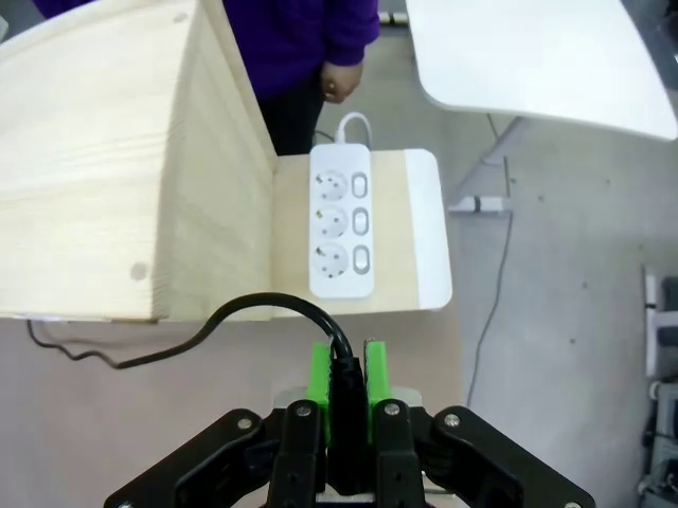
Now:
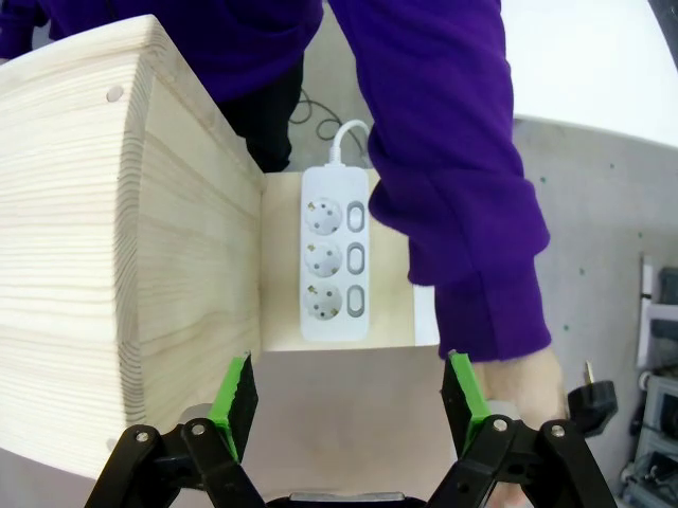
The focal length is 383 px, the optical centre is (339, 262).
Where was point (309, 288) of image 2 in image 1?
[318, 250]
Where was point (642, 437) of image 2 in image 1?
[656, 446]
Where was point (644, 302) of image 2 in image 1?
[649, 311]
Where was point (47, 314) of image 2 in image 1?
[100, 164]
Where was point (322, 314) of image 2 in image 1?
[330, 276]
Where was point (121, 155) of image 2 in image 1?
[183, 52]
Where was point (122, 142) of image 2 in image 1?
[184, 45]
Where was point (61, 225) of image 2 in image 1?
[127, 99]
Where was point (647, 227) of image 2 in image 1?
[646, 238]
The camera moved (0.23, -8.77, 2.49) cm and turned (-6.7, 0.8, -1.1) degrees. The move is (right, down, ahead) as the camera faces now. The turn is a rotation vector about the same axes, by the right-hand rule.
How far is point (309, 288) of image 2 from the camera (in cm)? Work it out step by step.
Same point in image 1: (318, 250)
Lens distortion: small
With the camera's turn undone = (318, 250) rotated by (6.7, -0.8, 1.1) degrees = (313, 204)
Shift in y = 204 − 288 = -84 px
Pixels from centre = 204 − 262 = -58 px
Depth = (focal length × move down − pixels from centre × move ahead) / shift = (383 × (-8.77) − (-58) × 2.49) / (-84) = (-3358.91 − (-144.42)) / (-84) = -3214.49 / (-84) = 38.3 cm
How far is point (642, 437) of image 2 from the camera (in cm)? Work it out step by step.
Same point in image 1: (656, 446)
Lens distortion: too large to triangulate
Estimated depth ≈ 126.1 cm
